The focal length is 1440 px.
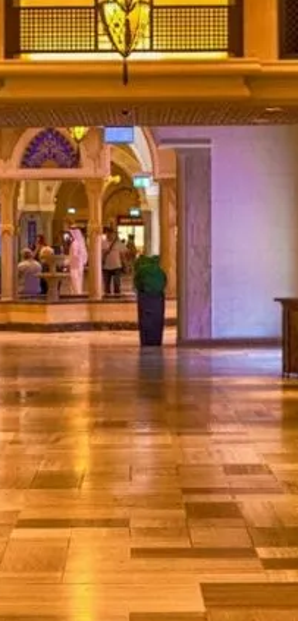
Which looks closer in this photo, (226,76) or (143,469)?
(143,469)

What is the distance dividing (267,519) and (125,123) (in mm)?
9232

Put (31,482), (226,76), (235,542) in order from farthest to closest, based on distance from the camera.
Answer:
1. (226,76)
2. (31,482)
3. (235,542)

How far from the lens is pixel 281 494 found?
26.5 feet

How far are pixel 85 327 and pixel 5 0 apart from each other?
14.0 meters

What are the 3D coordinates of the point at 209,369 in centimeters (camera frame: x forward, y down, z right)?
(1697, 70, 71)

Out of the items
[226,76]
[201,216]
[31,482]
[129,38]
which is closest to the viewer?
[31,482]

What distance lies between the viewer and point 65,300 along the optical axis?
91.8ft

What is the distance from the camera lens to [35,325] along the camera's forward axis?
2629 centimetres

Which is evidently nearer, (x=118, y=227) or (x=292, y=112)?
(x=292, y=112)

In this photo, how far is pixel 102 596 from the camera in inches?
224

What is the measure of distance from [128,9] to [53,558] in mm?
4545

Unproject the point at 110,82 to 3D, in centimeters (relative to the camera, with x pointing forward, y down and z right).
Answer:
(1326, -209, -35)

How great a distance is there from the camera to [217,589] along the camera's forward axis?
5817mm

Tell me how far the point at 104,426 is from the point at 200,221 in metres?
9.76

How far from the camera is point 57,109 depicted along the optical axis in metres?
14.1

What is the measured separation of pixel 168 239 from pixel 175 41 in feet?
61.3

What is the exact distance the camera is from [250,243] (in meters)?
21.0

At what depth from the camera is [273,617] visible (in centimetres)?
535

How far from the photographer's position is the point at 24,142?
1202 inches

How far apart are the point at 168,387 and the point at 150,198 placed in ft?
70.1

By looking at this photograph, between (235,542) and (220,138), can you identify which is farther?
(220,138)

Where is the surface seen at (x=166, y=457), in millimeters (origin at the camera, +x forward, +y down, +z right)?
(9692, 991, 118)
